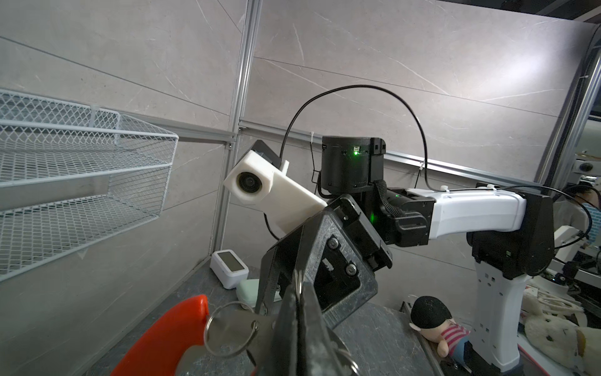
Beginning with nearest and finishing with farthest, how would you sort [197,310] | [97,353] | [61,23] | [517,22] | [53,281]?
1. [197,310]
2. [61,23]
3. [53,281]
4. [97,353]
5. [517,22]

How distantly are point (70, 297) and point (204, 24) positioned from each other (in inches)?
22.61

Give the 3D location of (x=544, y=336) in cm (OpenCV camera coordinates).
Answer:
(76.3, 46.5, 65.9)

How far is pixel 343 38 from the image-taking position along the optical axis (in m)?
0.692

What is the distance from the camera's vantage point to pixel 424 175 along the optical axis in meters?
0.699

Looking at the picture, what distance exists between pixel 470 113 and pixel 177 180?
35.03 inches

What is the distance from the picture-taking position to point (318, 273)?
6.47 inches

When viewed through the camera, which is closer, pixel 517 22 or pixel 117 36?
pixel 117 36

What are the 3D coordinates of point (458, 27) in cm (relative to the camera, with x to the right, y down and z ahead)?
(48.9, -43.4, 64.8)

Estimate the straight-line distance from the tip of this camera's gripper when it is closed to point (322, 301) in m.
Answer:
0.080

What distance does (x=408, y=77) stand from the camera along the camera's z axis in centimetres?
68.1

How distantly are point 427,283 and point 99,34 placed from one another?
1020 millimetres

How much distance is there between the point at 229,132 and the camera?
707mm

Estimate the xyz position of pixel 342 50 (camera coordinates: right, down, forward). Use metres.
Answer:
(0.141, -0.395, 0.696)

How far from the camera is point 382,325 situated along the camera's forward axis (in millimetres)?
630

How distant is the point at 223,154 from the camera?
0.748 meters

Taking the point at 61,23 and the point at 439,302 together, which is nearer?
the point at 61,23

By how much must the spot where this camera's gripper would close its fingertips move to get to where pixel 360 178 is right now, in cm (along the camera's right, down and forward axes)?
(6.8, -5.1, 14.0)

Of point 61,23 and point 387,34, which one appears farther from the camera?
point 387,34

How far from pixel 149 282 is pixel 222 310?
0.558m

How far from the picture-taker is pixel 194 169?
0.604 m

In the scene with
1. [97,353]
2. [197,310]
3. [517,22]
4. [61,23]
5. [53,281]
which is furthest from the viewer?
[517,22]

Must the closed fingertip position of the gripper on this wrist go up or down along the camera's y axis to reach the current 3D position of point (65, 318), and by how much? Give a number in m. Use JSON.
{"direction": "down", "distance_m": 0.162}

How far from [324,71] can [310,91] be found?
7.5cm

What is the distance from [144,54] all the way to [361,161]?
42.1cm

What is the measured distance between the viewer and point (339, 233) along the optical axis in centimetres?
15.6

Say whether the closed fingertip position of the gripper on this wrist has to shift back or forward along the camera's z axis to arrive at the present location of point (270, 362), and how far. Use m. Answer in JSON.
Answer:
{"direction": "back", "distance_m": 0.036}
